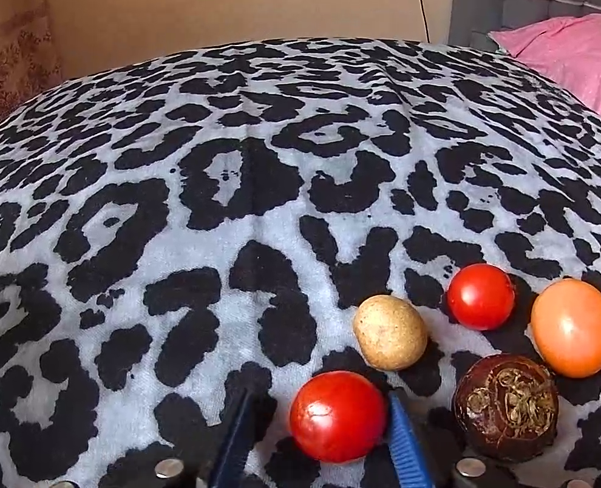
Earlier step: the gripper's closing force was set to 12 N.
Depth reading at the tan round fruit seen at [389, 333]? 0.120 meters
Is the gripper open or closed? The gripper is open, with its fingers apart.
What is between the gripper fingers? A shiny red tomato is between the two gripper fingers.
What distance separates the point at [45, 305] from the camera? 0.150 meters
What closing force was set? 12 N
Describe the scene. A black-and-grey leopard-print cover is spread over a broad surface, with a pink cloth at the upper right. Near the gripper are two round red tomatoes, a tan potato-like item, a smooth pale-orange egg-shaped item and a dark brown round fruit with a dried top. A plain tan wall is behind.
Please report the distance between the lens and the smooth pale-orange fruit seen at [574, 327]. 0.110 meters
